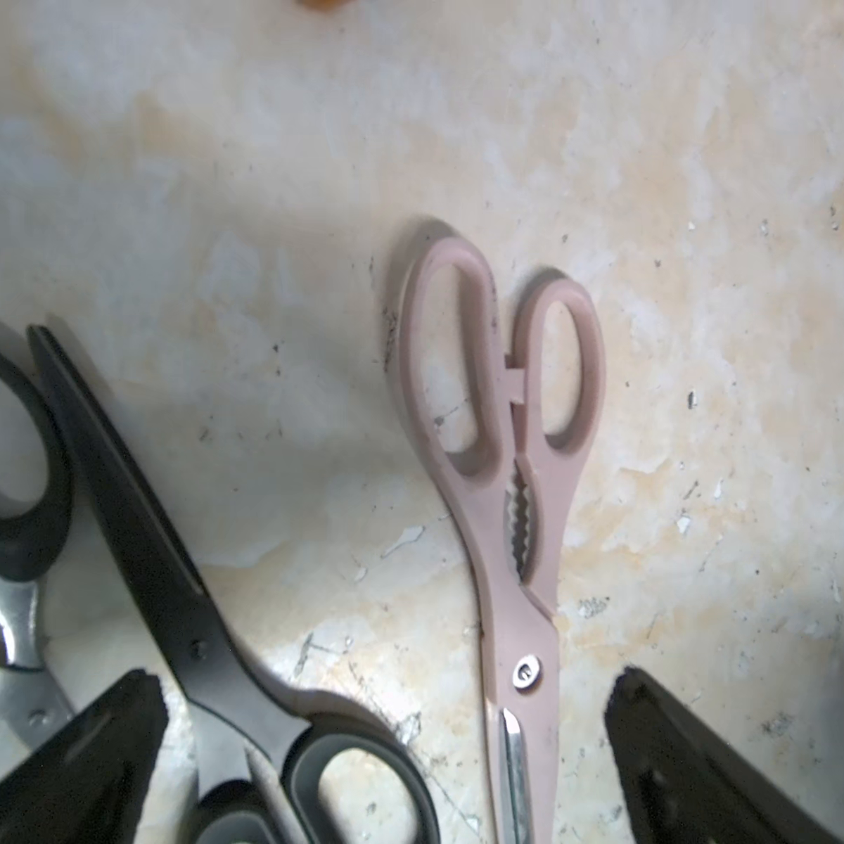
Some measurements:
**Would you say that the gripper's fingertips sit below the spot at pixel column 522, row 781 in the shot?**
no

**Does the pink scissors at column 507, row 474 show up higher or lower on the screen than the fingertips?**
higher

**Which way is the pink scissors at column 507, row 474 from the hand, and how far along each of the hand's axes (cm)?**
right by 3.3 cm, up by 1.1 cm, forward by 5.9 cm

